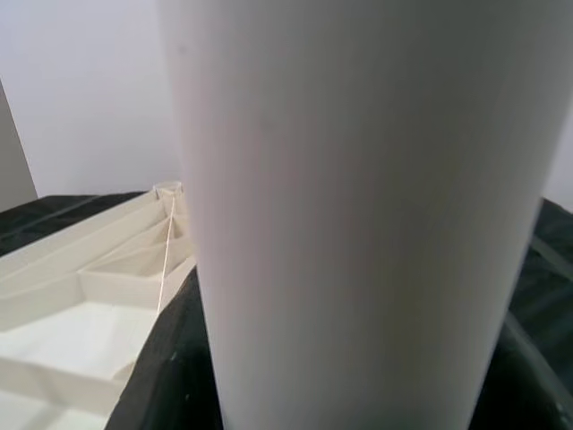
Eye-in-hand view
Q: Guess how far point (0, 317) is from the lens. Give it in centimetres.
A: about 33.8 cm
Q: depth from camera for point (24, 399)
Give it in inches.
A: about 9.1 in
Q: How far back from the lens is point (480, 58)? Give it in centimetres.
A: about 3.9 cm
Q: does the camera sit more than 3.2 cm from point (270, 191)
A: yes
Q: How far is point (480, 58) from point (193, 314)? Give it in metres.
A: about 0.059 m
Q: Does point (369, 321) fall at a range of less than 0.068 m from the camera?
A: yes
